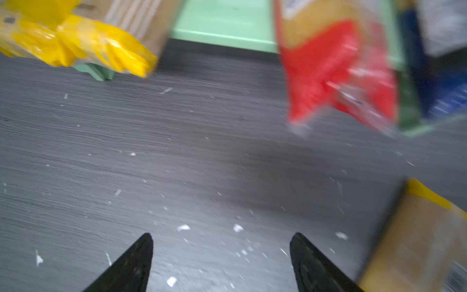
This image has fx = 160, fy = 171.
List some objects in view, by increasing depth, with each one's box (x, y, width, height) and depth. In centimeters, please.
red plastic package: [274, 0, 124, 136]; 9.7 cm
brown package: [280, 0, 78, 49]; 11.5 cm
yellow plastic package: [0, 0, 183, 77]; 12.4 cm
brown package: [72, 0, 111, 56]; 13.4 cm
light green shelf: [172, 0, 105, 53]; 15.8 cm

